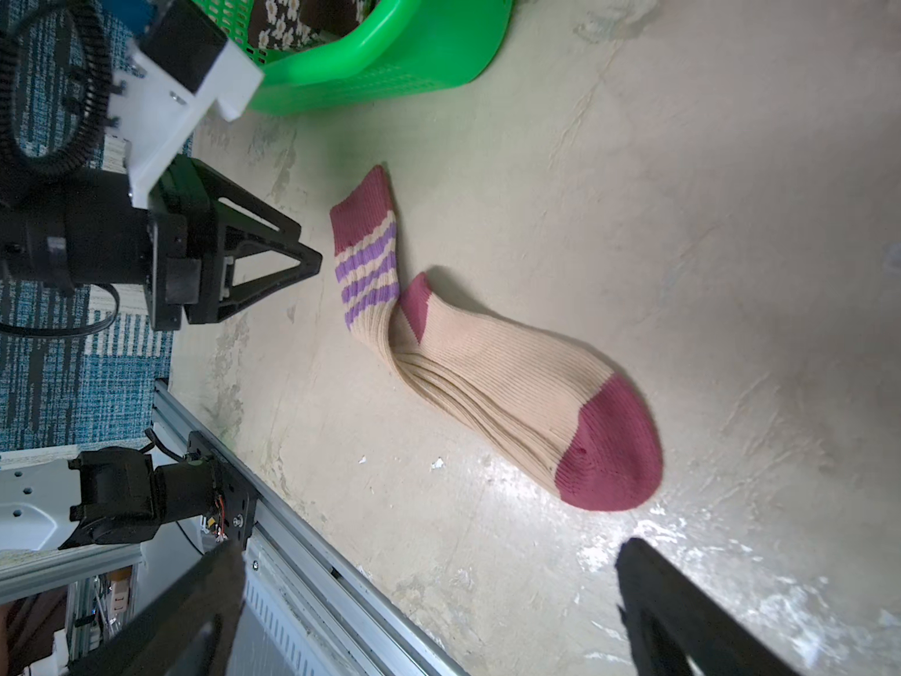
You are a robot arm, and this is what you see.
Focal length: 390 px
### I need to center on the sock at (559, 411). Shift left or right?
Options: left | right
right

### How do I reposition the tool tip sideways and up or down so it's aimed at the green basket at (423, 44)?
Options: left 0.006 m and down 0.128 m | left 0.006 m and up 0.128 m
left 0.006 m and up 0.128 m

### Looking down the gripper's axis, how far ahead of the tips is the sock at (559, 411)?
Options: 0.499 m | 0.114 m | 0.238 m | 0.054 m
0.114 m

### Tell me the distance between the camera and the green basket at (423, 44).
Options: 0.089 m | 0.058 m | 0.137 m | 0.210 m
0.210 m

